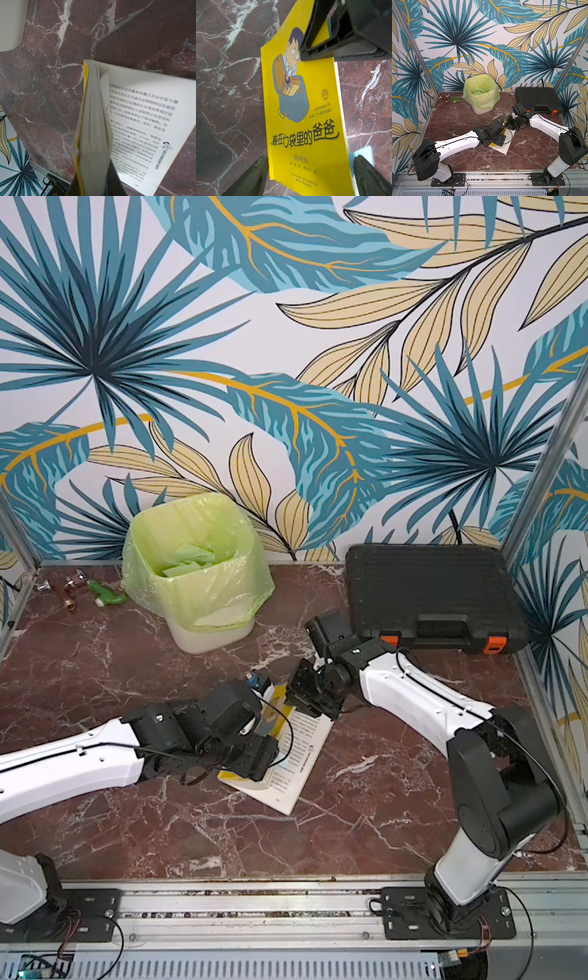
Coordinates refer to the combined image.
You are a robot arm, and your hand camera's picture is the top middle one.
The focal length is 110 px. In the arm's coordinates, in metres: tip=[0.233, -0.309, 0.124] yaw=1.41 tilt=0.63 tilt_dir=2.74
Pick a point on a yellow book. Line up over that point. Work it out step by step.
Yellow book: pixel (303, 105)
Where the gripper would land: (307, 151)
Error right in the image ≈ -0.004 m
Error up in the image ≈ 0.047 m
Image right, in the arm's axes = (cos(yaw), sin(yaw)) = (cos(1.41), sin(1.41)) = (0.160, 0.987)
Image up, in the arm's axes = (-sin(yaw), cos(yaw)) = (-0.987, 0.160)
Move = error right * image right + error up * image up = -0.004 * (0.160, 0.987) + 0.047 * (-0.987, 0.160) = (-0.047, 0.004) m
Goal = tip + move = (0.233, -0.309) + (-0.047, 0.004) = (0.186, -0.305) m
Length of the move = sqrt((-0.047)^2 + 0.004^2) = 0.047 m
Lined up to begin with (within 0.02 m)? 0.047 >= 0.02, so no
